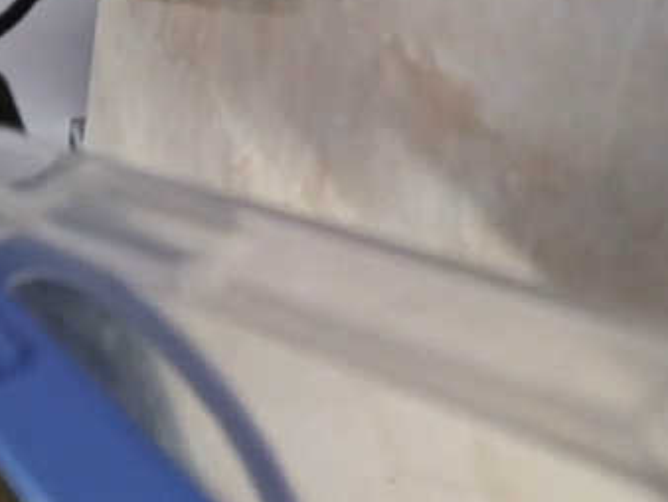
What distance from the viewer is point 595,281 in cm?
16.3

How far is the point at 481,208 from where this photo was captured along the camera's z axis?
196 mm

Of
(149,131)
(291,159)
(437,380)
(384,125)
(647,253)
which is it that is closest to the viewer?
(647,253)

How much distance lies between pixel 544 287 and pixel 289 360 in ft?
0.40

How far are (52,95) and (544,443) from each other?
584 millimetres

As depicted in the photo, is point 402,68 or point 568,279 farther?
point 402,68

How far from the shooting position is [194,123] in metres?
0.39

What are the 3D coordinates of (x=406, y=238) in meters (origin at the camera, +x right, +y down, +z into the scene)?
(0.016, -0.003, 0.224)

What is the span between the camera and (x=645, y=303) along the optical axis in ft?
0.49

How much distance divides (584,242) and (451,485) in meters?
0.06

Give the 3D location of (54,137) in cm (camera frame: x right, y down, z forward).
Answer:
(-19.9, -8.2, 70.4)

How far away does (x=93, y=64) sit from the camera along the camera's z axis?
61.5 centimetres

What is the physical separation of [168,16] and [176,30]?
1.7 centimetres

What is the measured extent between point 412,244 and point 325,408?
0.207 feet

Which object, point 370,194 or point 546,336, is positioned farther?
point 370,194

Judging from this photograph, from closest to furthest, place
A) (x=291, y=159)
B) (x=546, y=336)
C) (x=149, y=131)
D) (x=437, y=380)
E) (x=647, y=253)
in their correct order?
1. (x=647, y=253)
2. (x=546, y=336)
3. (x=437, y=380)
4. (x=291, y=159)
5. (x=149, y=131)

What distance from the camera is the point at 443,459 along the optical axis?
20.5 centimetres

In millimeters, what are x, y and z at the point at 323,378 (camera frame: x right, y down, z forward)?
(-3, 34, 265)

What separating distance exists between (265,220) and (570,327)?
0.14 metres

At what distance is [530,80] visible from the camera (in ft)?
0.59

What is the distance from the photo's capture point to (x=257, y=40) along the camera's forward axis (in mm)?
323

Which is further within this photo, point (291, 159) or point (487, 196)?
point (291, 159)

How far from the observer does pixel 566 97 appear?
0.17m
